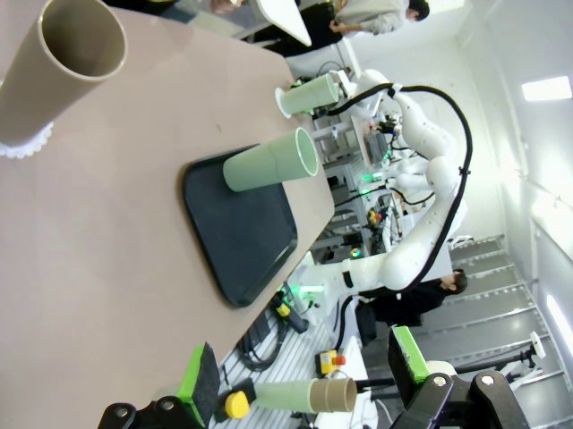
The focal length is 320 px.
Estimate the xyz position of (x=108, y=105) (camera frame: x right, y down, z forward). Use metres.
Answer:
(-0.239, -0.156, 0.377)

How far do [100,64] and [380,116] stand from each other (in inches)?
95.44

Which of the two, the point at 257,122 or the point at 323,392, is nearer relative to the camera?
the point at 323,392

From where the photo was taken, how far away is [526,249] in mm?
3632

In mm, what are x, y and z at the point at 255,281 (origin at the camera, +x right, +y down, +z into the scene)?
(-57, 116, 612)

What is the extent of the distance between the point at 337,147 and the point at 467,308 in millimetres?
2697

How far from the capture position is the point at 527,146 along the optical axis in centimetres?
296.8

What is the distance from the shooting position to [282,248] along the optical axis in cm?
74.2

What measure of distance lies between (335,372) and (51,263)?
1.06m

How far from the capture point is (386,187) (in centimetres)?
243.5

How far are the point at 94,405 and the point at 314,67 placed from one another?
13.408 ft

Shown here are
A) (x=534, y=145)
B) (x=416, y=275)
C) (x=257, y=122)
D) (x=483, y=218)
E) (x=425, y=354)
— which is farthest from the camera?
(x=483, y=218)

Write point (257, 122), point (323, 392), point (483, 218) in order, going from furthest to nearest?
1. point (483, 218)
2. point (257, 122)
3. point (323, 392)

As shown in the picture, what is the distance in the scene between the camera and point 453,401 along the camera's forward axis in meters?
0.08

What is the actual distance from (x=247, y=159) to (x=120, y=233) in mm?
269

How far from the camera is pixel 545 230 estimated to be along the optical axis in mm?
2991

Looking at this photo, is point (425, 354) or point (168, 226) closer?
point (168, 226)

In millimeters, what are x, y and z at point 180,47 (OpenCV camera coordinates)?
(-201, -329, 540)

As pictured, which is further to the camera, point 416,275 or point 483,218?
point 483,218

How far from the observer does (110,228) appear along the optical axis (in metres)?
0.35

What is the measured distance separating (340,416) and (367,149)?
179.6 cm

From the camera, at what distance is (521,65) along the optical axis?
2.48m

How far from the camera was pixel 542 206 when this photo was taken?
296.7 centimetres
